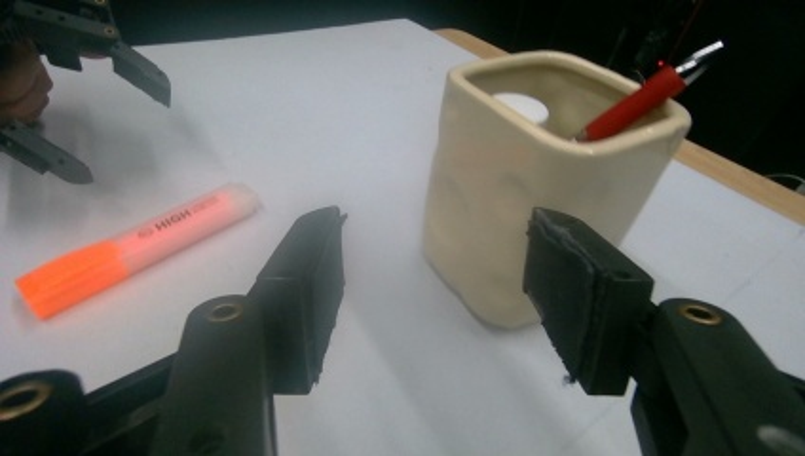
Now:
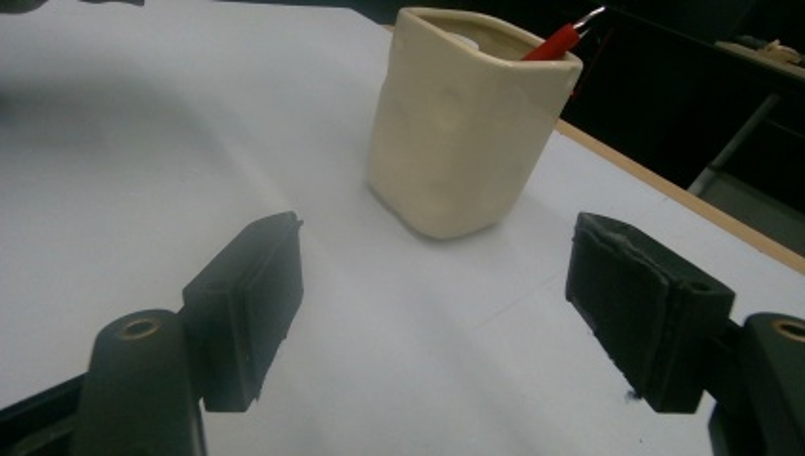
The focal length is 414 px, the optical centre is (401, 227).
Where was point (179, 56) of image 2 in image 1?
[233, 107]
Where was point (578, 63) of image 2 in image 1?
[684, 119]
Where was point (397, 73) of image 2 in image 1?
[449, 146]
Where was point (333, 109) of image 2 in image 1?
[387, 152]
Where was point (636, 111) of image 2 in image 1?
[747, 81]
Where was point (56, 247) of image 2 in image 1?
[102, 367]
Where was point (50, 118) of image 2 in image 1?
[109, 203]
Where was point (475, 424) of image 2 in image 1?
out of view
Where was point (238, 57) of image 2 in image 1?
[290, 100]
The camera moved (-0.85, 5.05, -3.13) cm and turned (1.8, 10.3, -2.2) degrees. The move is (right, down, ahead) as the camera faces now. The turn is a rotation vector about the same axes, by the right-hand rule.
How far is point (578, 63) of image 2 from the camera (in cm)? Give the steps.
In image 1: (684, 119)
Lens distortion: small
Corrected for the turn = (684, 119) rotated by (-1.8, -10.3, 2.2) degrees = (588, 151)
Disparity in y = 151 − 63 = 88 px
Pixels from centre = 151 − 227 = -76 px
Depth = (focal length × move down − pixels from centre × move ahead) ÷ disparity = (414 × 5.05 − (-76) × (-3.13)) ÷ 88 = (2090.7 − 237.88) ÷ 88 = 1852.82 ÷ 88 = 21.1 cm
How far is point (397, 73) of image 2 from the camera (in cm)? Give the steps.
In image 1: (449, 146)
Lens distortion: small
Corrected for the turn = (449, 146) rotated by (-1.8, -10.3, 2.2) degrees = (377, 160)
Disparity in y = 160 − 73 = 87 px
Pixels from centre = 160 − 227 = -67 px
Depth = (focal length × move down − pixels from centre × move ahead) ÷ disparity = (414 × 5.05 − (-67) × (-3.13)) ÷ 87 = (2090.7 − 209.71) ÷ 87 = 1880.99 ÷ 87 = 21.6 cm
